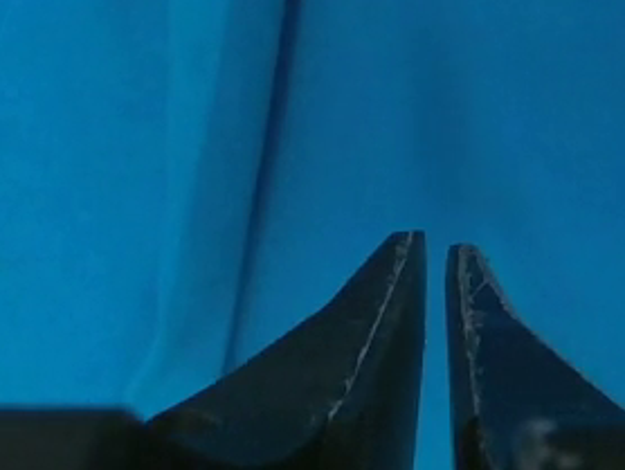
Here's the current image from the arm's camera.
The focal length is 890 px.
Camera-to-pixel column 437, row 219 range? Somewhere near 18.7cm.
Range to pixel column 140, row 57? I'd estimate 18.7cm.
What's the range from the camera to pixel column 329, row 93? Its depth is about 18.0cm.
